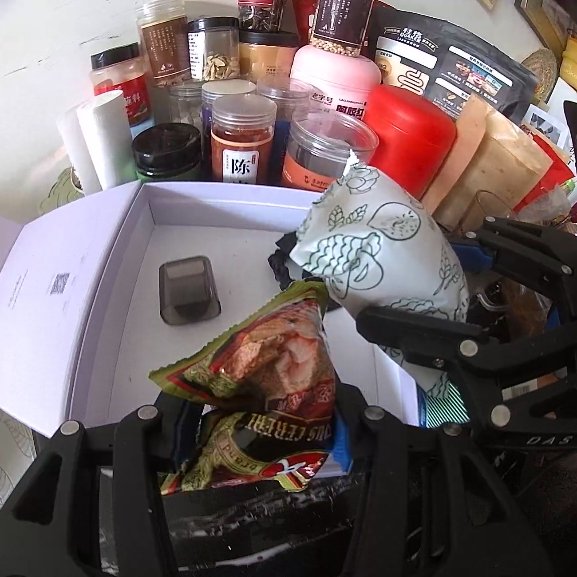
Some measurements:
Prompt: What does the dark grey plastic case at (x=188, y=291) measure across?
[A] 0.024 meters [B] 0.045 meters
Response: [B] 0.045 meters

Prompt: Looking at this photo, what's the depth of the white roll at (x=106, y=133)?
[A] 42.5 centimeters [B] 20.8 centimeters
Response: [B] 20.8 centimeters

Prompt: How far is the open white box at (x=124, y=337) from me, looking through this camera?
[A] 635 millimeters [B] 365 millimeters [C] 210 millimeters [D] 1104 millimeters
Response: [C] 210 millimeters

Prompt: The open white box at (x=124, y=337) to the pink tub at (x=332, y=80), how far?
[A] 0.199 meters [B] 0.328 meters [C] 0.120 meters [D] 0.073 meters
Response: [B] 0.328 meters

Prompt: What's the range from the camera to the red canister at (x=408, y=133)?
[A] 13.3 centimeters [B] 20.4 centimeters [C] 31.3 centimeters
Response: [B] 20.4 centimeters

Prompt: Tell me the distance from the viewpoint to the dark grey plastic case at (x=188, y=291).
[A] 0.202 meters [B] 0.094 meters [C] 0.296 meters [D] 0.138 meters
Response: [A] 0.202 meters

